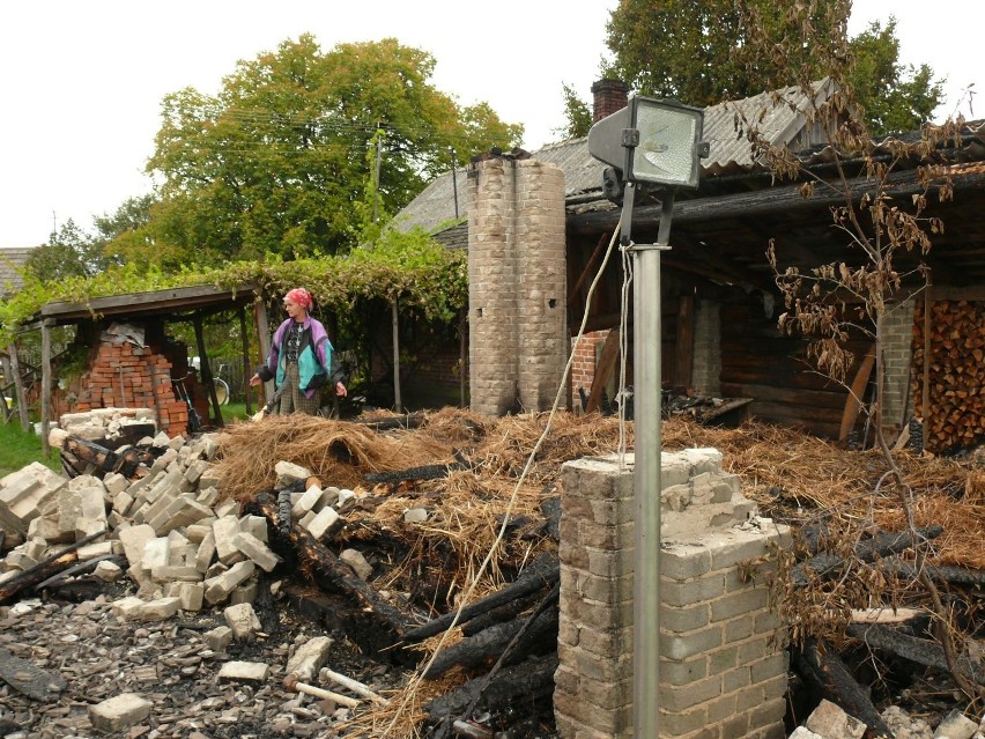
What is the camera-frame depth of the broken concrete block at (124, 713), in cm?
459.4
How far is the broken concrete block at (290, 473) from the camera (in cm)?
689.1
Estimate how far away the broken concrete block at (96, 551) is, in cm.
709.2
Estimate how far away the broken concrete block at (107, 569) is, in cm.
674.6
